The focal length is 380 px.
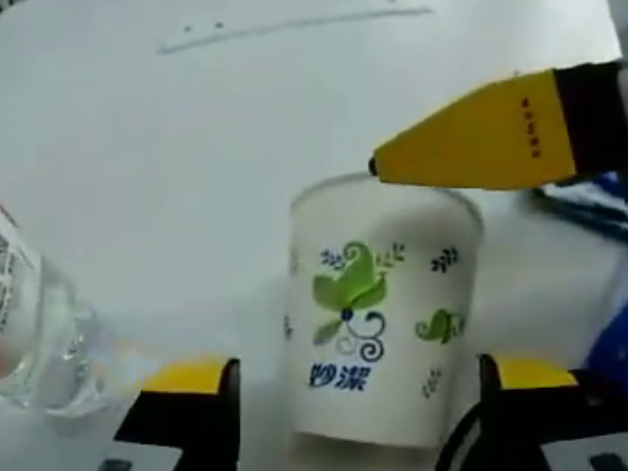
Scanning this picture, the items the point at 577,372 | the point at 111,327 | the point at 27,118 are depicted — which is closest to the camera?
the point at 577,372

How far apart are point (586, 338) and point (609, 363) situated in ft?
0.072

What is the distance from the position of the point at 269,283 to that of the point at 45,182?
0.595 ft

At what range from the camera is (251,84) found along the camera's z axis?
0.264 m

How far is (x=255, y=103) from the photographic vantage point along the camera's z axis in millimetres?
249

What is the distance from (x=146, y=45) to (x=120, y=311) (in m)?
0.282

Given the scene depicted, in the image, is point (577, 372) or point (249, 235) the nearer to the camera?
point (577, 372)

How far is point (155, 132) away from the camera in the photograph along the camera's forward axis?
0.774 feet

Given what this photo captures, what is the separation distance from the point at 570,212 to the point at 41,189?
0.342 meters

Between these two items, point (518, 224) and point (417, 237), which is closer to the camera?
point (417, 237)

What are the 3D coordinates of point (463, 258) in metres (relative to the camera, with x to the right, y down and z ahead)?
(0.046, 0.008, 0.110)

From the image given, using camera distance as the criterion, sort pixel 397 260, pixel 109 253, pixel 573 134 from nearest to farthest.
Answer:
1. pixel 573 134
2. pixel 397 260
3. pixel 109 253

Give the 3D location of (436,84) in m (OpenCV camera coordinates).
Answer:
(0.093, -0.115, 0.262)

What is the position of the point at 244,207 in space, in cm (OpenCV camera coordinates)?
(-3.7, -1.5, 19.7)

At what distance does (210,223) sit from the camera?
0.629ft

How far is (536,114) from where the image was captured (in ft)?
0.254

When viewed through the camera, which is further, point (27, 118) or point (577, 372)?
point (27, 118)

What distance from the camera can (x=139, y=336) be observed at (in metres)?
0.156

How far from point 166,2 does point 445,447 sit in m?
0.519

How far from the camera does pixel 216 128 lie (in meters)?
0.235

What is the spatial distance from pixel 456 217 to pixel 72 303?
0.463 feet

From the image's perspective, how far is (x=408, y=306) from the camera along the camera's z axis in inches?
3.91

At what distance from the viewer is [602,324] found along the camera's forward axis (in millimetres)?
148
